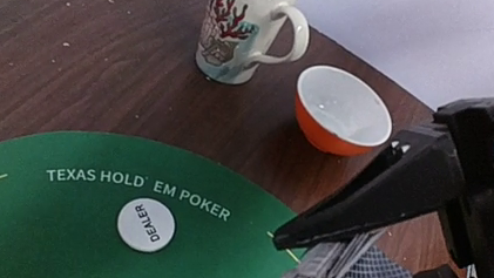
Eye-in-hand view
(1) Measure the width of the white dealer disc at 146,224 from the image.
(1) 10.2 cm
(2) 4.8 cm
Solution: (2) 4.8 cm
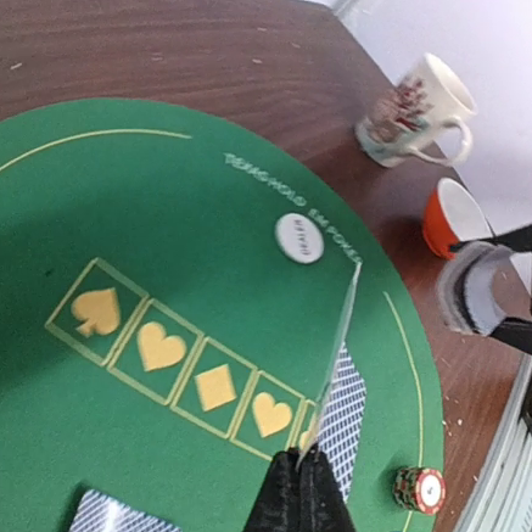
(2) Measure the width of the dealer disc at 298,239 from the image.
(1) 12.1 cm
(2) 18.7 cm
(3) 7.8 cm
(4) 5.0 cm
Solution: (4) 5.0 cm
